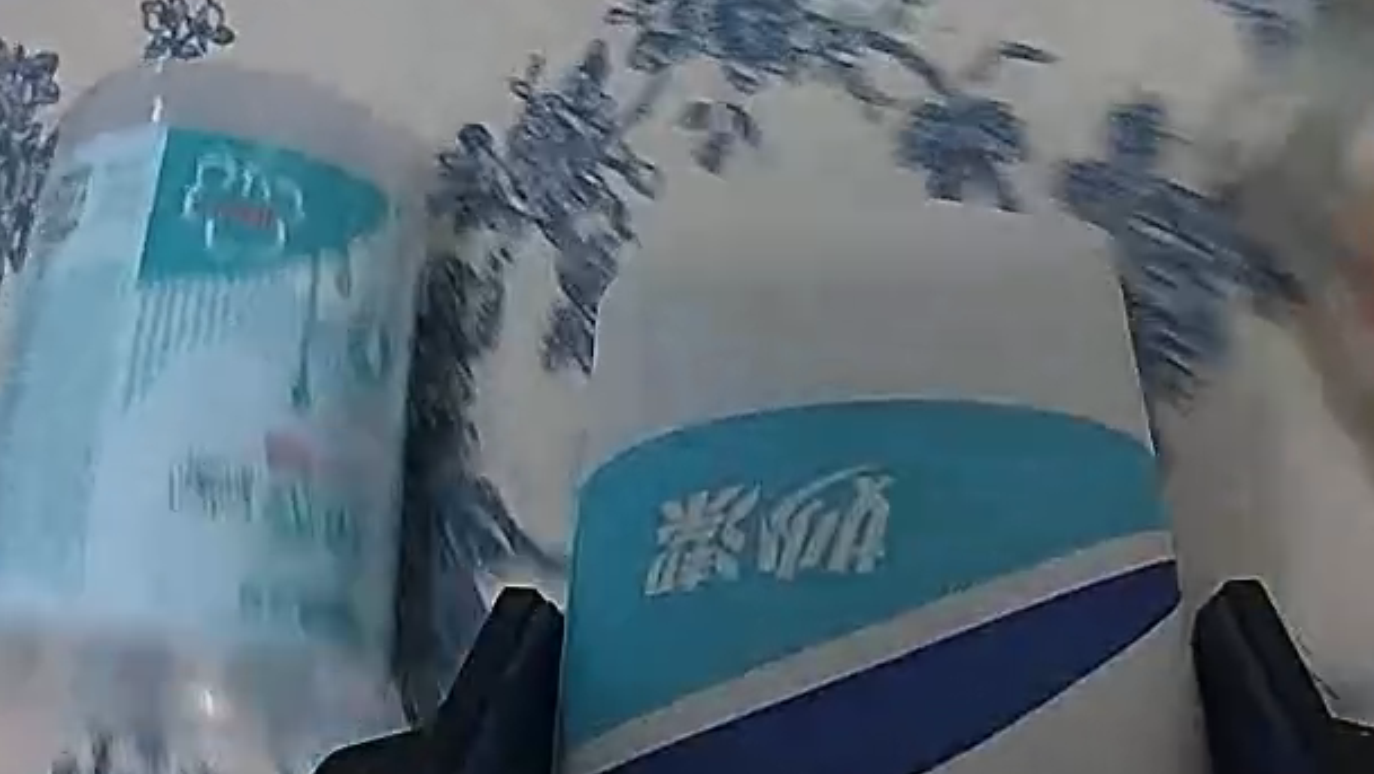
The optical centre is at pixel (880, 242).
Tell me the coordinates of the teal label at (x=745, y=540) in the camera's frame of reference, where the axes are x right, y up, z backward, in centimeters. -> -1.1, -2.0, -10.1
